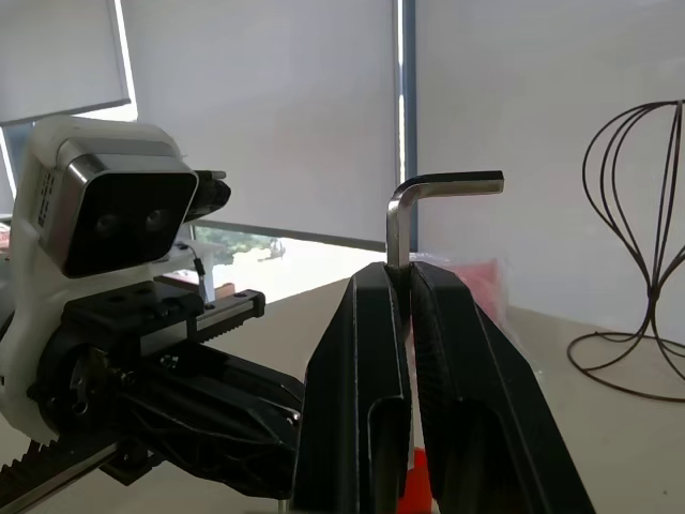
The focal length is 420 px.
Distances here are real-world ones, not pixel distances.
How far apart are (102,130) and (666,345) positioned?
0.602 m

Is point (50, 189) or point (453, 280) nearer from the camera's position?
point (453, 280)

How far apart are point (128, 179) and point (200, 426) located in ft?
0.244

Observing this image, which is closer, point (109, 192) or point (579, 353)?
point (109, 192)

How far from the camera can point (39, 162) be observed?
11.8 cm

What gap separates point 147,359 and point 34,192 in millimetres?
60

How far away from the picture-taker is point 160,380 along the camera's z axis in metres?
0.130

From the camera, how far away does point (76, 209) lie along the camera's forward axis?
11.9cm

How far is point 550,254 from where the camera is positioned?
2.199ft

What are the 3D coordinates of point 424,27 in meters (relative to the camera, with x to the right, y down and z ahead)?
(0.161, -0.424, 0.778)

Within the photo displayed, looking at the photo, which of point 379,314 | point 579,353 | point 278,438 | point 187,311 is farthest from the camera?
point 579,353

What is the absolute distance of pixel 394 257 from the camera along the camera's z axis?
0.097 metres

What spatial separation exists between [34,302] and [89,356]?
0.080ft

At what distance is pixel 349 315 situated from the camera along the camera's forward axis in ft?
0.246

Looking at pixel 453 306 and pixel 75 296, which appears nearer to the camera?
pixel 453 306

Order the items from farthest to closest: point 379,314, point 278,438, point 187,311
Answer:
point 187,311 > point 278,438 > point 379,314

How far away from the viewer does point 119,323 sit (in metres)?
0.131

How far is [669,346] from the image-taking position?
1.605 ft

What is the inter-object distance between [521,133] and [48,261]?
2.329 ft

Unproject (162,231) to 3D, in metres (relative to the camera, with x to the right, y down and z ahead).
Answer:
(-0.061, -0.008, 0.147)

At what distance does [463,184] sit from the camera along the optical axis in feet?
0.308

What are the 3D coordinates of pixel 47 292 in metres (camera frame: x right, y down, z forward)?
(-0.093, 0.012, 0.134)

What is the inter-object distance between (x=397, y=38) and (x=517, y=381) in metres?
0.869
